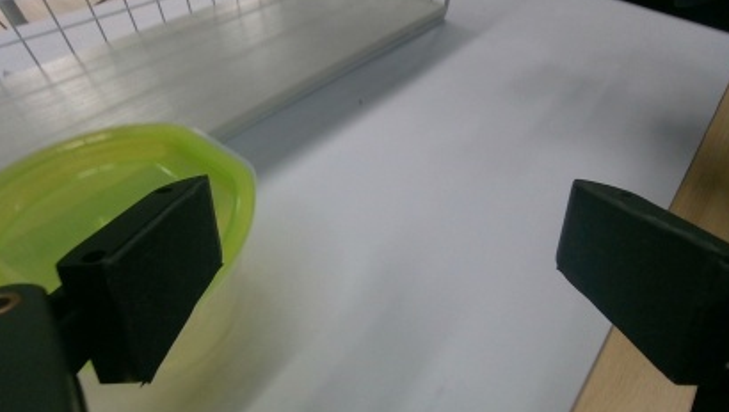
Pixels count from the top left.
Along the camera's viewing axis, the spot at pixel [594, 343] is 181 mm out.
A straight line from the spot at pixel [105, 350] to the spot at pixel [717, 313] would be 100 mm long.
The depth gap between the spot at pixel [105, 350] and the farther spot at pixel [281, 102] is 210 mm.
